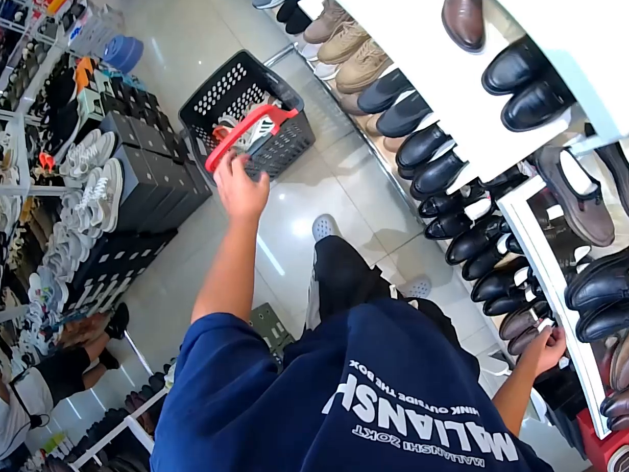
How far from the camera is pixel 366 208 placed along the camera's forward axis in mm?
1426

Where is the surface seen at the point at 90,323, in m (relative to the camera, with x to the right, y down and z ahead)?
(-1.440, 0.502, 1.537)

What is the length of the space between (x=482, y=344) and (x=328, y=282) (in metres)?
1.062

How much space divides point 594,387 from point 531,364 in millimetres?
336

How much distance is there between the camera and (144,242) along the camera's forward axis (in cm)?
146.7

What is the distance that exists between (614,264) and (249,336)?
2.344ft

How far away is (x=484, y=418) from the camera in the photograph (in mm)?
272

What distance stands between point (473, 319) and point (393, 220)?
62.0 centimetres

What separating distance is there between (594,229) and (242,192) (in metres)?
0.732

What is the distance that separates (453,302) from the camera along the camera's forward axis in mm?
1353

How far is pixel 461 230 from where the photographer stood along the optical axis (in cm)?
102.5

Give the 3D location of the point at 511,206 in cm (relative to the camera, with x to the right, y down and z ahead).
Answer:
(40.7, -6.9, 55.8)

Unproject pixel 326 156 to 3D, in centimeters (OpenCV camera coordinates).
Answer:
(5.0, -38.3, 147.2)

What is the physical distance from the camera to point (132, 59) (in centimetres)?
154.6

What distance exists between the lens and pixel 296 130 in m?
1.128

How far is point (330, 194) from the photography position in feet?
4.848

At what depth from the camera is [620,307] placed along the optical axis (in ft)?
1.375
